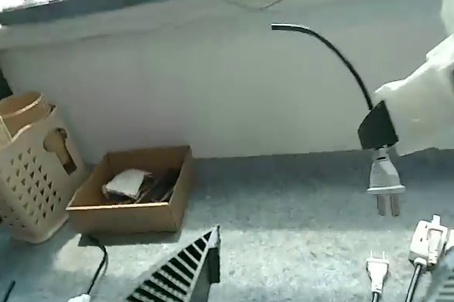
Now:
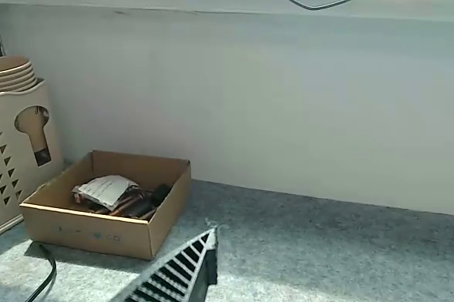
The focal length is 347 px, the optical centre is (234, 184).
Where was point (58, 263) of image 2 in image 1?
[106, 247]
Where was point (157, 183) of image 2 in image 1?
[166, 168]
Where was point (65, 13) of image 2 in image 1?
[57, 41]
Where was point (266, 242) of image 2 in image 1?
[263, 200]
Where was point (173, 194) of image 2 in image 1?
[183, 175]
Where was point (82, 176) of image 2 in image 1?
[105, 176]
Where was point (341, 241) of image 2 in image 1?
[323, 187]
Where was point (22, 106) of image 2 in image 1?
[45, 132]
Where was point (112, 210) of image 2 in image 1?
[136, 199]
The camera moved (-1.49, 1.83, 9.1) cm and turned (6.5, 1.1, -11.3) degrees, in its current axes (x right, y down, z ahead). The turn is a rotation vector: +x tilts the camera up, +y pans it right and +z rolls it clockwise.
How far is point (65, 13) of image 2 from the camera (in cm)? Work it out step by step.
Same point in image 1: (57, 41)
Lens distortion: small
Corrected for the turn = (57, 41) rotated by (-6.5, -1.1, 11.3) degrees = (83, 53)
Parallax in y = 53 - 13 = 40 px
Pixels from centre = 53 - 184 = -131 px
Depth = (focal length · move down - pixels from centre · move ahead) / parallax = (347 · 1.83 - (-131) · 9.1) / 40 = (635.01 - (-1192.1)) / 40 = 1827.11 / 40 = 45.7 cm
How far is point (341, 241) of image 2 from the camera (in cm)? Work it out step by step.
Same point in image 1: (323, 187)
Lens distortion: small
Corrected for the turn = (323, 187) rotated by (-6.5, -1.1, 11.3) degrees = (311, 243)
Parallax in x = 311 - 341 = -30 px
Pixels from centre = 311 - 234 = 77 px
Depth = (focal length · move right - pixels from centre · move ahead) / parallax = (347 · (-1.49) - 77 · 9.1) / (-30) = (-517.03 - 700.7) / (-30) = -1217.73 / (-30) = 40.6 cm
